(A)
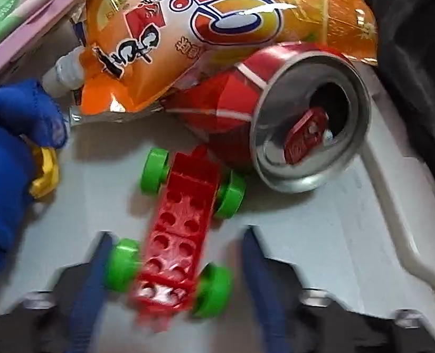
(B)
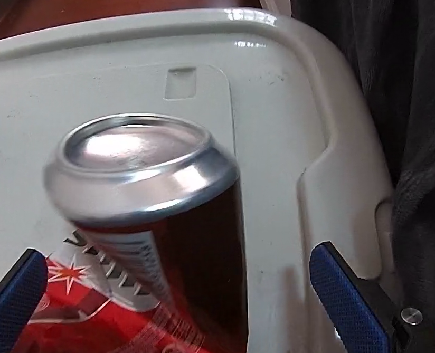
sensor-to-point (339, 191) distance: 142 mm.
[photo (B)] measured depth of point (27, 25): 937 mm.
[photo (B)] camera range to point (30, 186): 155 mm.
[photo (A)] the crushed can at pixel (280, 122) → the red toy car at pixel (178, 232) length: 52 mm.
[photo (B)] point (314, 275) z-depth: 110 mm.
